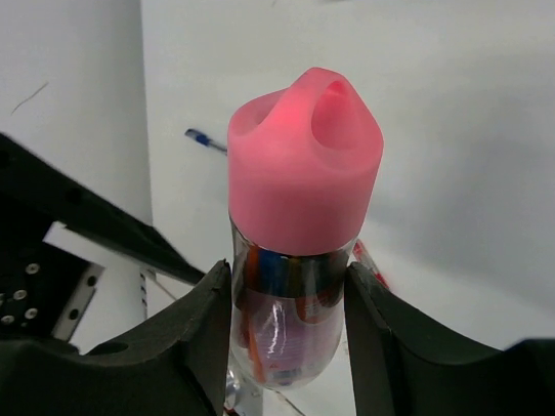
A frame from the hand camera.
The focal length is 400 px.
How far back from the lens is the blue pen at (206, 141)?
56.0 cm.
At what distance from the camera does the pink cap at (301, 217) appear?
10.3 cm.
Pick the farther one: the spot at (413, 239) or the spot at (164, 144).
The spot at (164, 144).
How far does the camera sit from the spot at (333, 271)?
12.0 cm.
